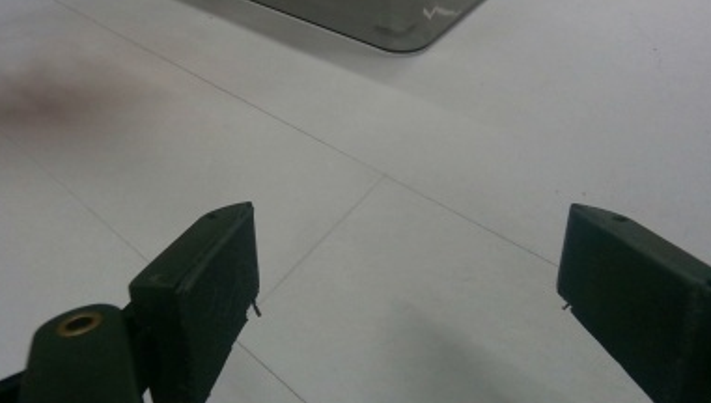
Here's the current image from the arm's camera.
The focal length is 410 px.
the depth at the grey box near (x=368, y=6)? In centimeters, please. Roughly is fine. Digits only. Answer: 27
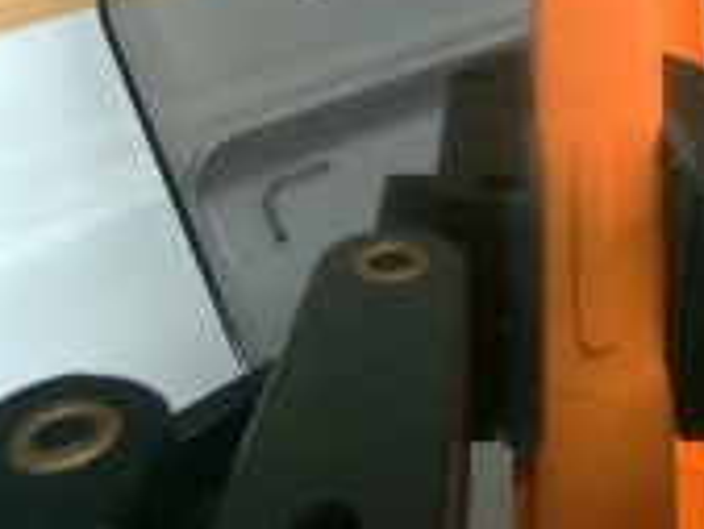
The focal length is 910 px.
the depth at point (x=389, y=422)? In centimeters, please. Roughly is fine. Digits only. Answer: 6
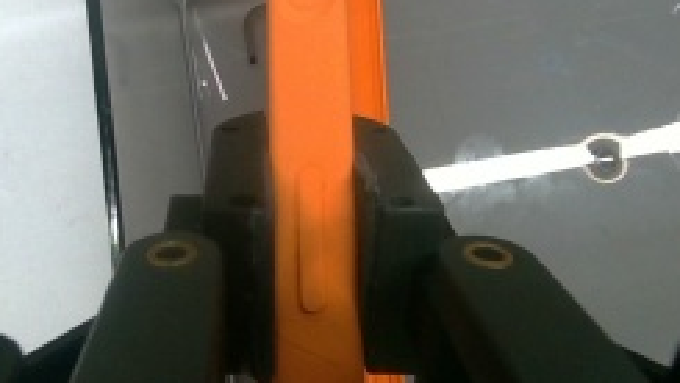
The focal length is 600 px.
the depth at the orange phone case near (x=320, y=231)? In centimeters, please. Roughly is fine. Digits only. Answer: 9
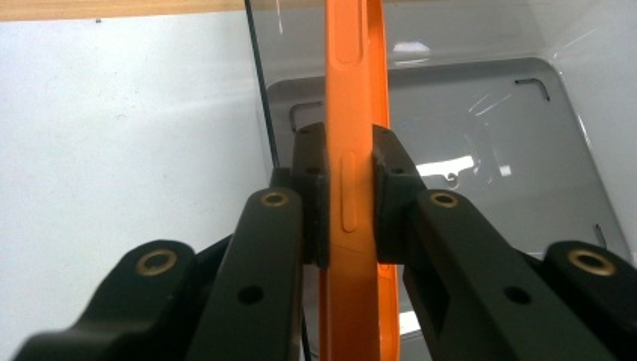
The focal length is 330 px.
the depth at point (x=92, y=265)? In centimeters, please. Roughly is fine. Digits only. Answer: 17
